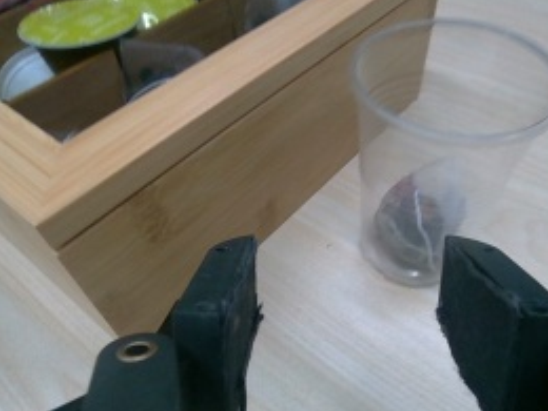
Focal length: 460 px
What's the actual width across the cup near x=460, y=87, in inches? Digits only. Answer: 2.5
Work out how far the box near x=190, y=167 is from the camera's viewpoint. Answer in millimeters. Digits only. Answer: 157
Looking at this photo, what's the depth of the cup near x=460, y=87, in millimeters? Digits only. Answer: 184
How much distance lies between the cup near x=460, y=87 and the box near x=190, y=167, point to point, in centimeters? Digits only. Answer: 11.2
